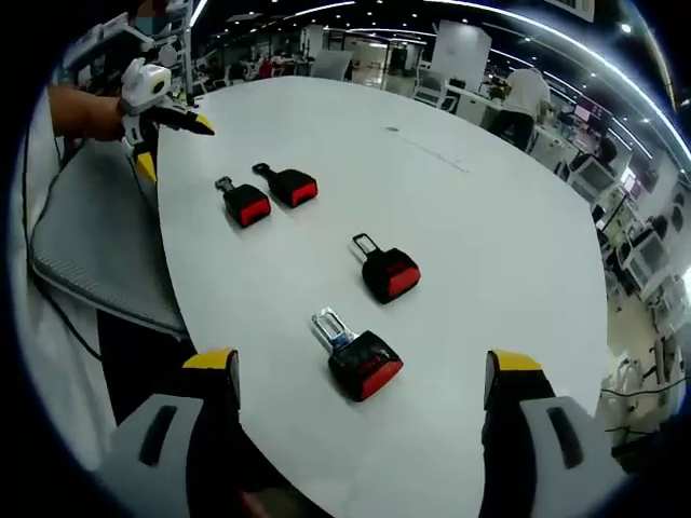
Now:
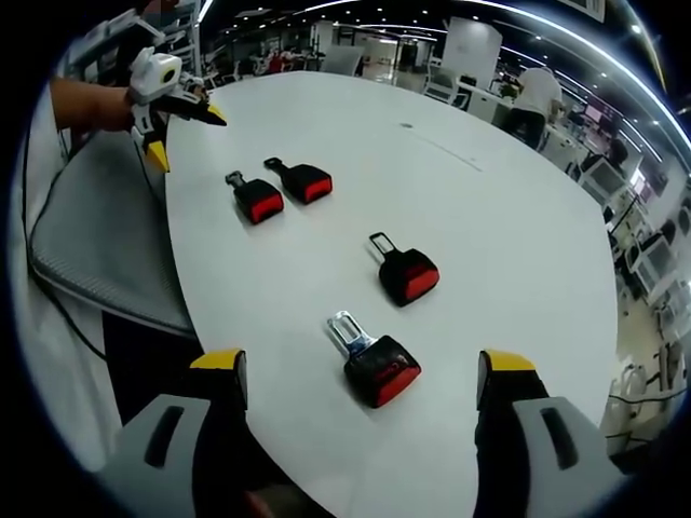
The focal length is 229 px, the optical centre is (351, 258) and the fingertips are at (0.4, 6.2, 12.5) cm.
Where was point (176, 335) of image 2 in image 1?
[169, 334]
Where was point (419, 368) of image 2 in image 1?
[401, 362]
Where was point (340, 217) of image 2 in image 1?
[325, 219]
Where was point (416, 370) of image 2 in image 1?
[398, 364]
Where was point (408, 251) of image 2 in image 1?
[390, 251]
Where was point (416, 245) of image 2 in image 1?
[397, 244]
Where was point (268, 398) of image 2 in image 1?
[258, 396]
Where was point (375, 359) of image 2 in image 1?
[358, 354]
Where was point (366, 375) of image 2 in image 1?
[350, 369]
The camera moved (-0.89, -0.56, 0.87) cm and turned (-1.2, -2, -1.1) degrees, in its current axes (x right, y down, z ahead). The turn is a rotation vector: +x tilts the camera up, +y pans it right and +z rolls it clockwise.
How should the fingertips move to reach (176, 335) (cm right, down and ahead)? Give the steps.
In image 1: (169, 334)
Lens distortion: too large to triangulate
Estimated depth ≈ 17.6 cm
Right of the camera ≈ -18.1 cm
Down from the camera ≈ 7.9 cm
From the fingertips = (right, down, depth) − fingertips = (-18.1, 7.9, 17.6) − (0.4, 6.2, 12.5) = (-18.5, 1.7, 5.1) cm
Would closing now pinch that exact spot? no
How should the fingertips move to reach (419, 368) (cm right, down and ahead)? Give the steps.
In image 1: (401, 362)
Lens distortion: too large to triangulate
Estimated depth ≈ 17.2 cm
Right of the camera ≈ 5.7 cm
Down from the camera ≈ 9.3 cm
From the fingertips = (right, down, depth) − fingertips = (5.7, 9.3, 17.2) − (0.4, 6.2, 12.5) = (5.3, 3.1, 4.7) cm
Would closing now pinch that exact spot? no
